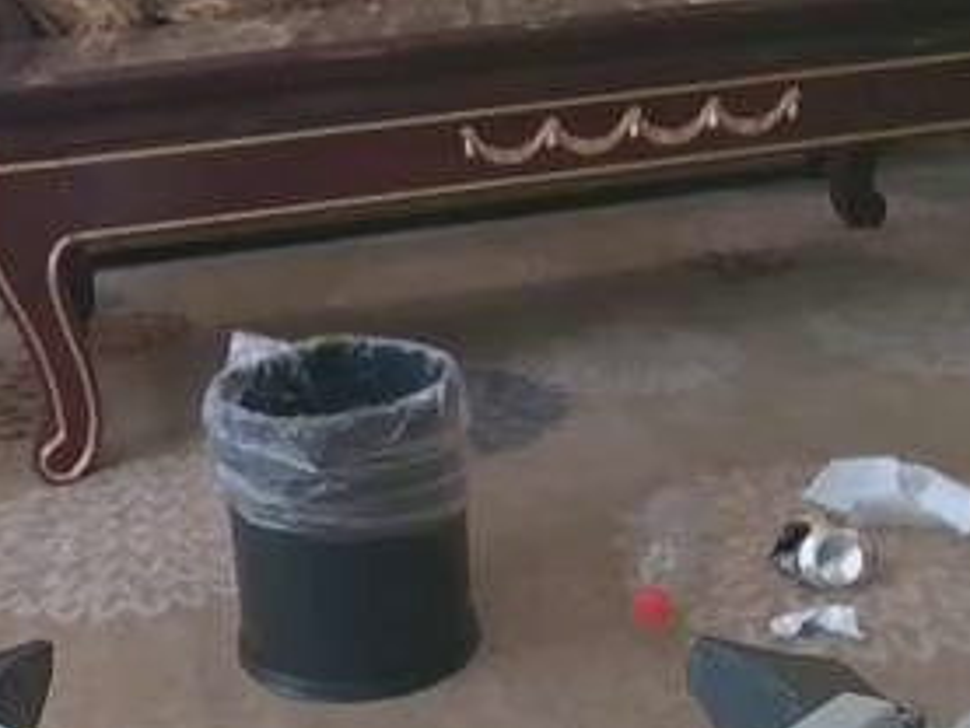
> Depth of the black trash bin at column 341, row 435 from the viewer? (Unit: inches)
I'd say 44 in.
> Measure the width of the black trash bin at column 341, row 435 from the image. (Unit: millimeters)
It's about 198 mm across.
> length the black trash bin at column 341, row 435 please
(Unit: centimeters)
About 34 cm.
